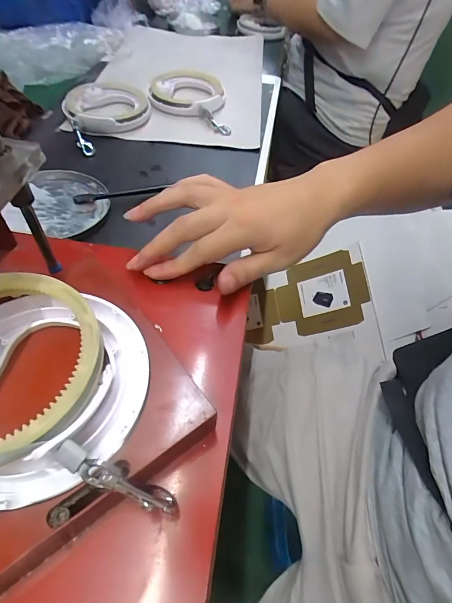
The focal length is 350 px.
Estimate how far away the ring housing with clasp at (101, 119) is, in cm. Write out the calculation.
Edges: (76, 145), (149, 101)
Real size ≈ 13.5 cm
Size in the image = √((149 - 76)² + (145 - 101)²) = 85 px
Depth = focal length × real size / size in the image = 350 × 13.5 / 85 = 55.6 cm
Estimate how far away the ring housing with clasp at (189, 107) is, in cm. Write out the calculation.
Edges: (148, 98), (231, 130)
Real size ≈ 15.5 cm
Size in the image = √((231 - 148)² + (130 - 98)²) = 89 px
Depth = focal length × real size / size in the image = 350 × 15.5 / 89 = 61.0 cm
